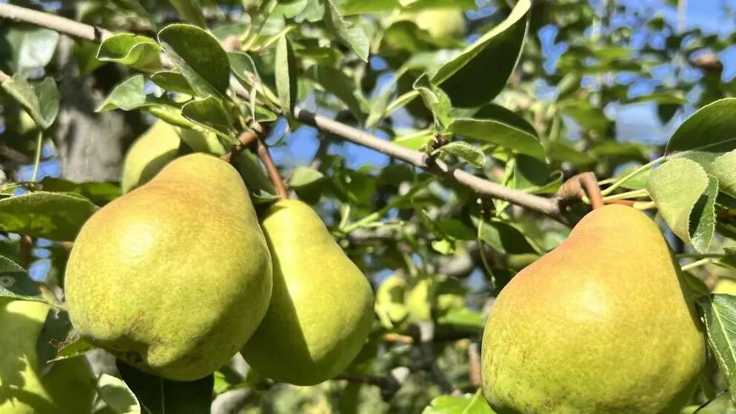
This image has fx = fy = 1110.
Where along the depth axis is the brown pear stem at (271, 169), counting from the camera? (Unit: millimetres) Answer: 511 mm
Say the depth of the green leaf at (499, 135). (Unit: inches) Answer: 20.2 in
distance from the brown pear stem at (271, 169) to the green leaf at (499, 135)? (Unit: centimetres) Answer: 10.6 cm
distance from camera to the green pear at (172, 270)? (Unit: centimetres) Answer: 41.2 cm
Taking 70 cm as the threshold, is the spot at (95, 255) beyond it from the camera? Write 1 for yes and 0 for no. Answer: 0
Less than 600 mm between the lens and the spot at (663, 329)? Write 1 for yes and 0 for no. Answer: 1
